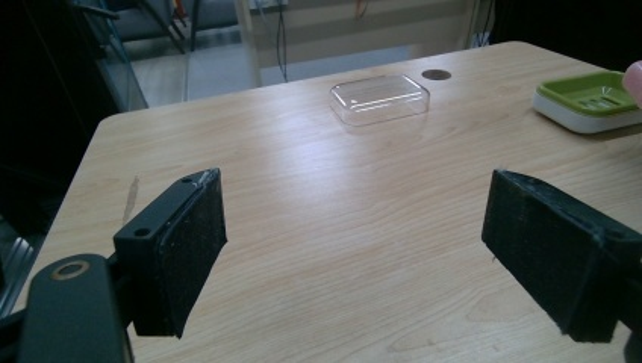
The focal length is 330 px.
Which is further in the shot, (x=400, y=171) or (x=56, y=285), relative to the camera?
(x=400, y=171)

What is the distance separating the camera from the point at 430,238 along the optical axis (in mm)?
272

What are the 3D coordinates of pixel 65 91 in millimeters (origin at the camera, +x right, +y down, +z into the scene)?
(-824, -292, 1051)

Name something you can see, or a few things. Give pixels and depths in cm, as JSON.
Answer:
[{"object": "dish", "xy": [591, 94], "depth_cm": 43.4}]

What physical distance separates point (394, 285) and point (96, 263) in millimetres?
212

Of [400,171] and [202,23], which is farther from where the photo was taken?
[202,23]

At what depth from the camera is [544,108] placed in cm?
40.3

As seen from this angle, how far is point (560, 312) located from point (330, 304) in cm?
17.5

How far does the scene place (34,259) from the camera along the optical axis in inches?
46.95

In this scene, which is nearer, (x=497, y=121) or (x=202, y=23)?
(x=497, y=121)

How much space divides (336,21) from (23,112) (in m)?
1.180

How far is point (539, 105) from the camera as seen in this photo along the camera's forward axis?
0.407 meters

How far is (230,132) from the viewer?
441 millimetres

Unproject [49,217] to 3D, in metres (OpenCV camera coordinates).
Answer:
(-1.036, 0.134, 1.240)

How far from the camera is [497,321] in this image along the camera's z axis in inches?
8.41

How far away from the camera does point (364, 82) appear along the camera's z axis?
1.598ft

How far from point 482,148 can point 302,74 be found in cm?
124.7

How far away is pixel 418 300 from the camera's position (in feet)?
0.754
